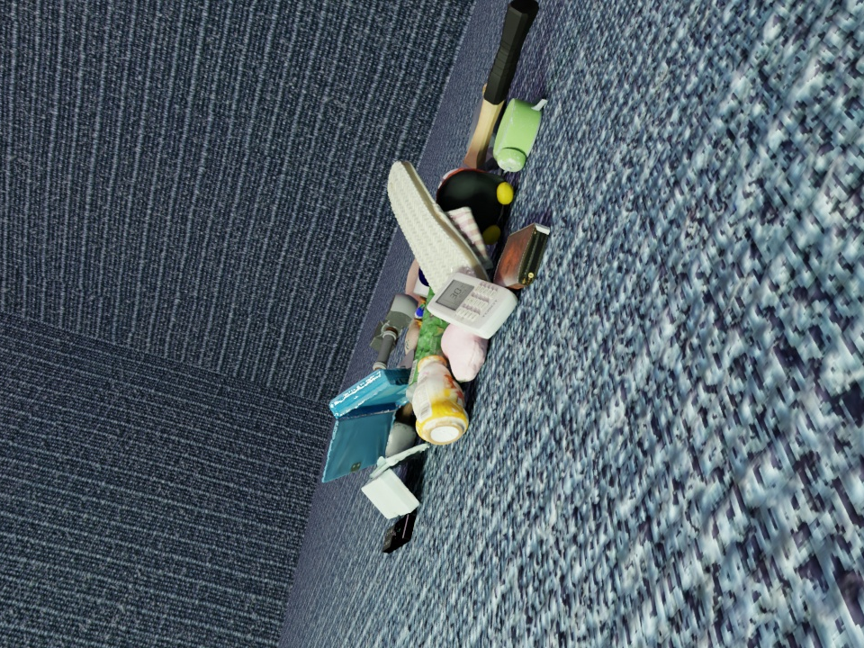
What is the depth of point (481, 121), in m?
1.44
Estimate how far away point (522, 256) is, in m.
0.92
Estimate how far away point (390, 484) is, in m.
1.17
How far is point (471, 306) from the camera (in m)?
0.94
